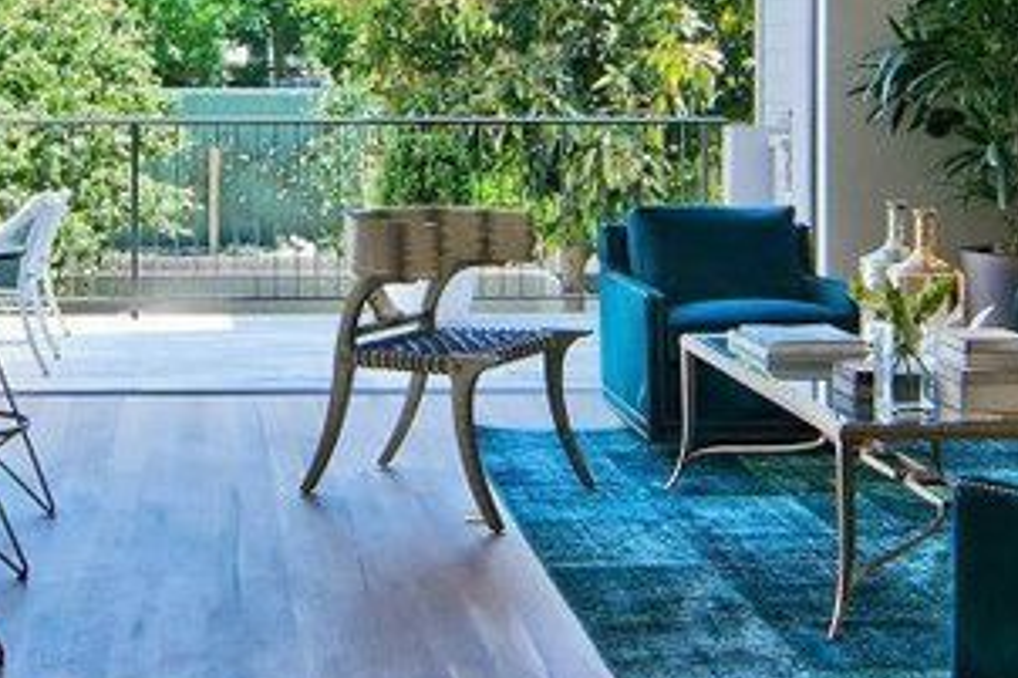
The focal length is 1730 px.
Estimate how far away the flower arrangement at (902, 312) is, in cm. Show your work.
Edges: (856, 300), (960, 300)
Physical size ≈ 24.3 cm
Size in the image = 960 - 856 = 104 px
Depth = focal length * physical size / size in the image = 1730 * 24.3 / 104 = 404.2 cm
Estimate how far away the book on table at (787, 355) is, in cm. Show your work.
Edges: (730, 349), (866, 349)
Physical size ≈ 33.0 cm
Size in the image = 866 - 730 = 136 px
Depth = focal length * physical size / size in the image = 1730 * 33.0 / 136 = 419.8 cm
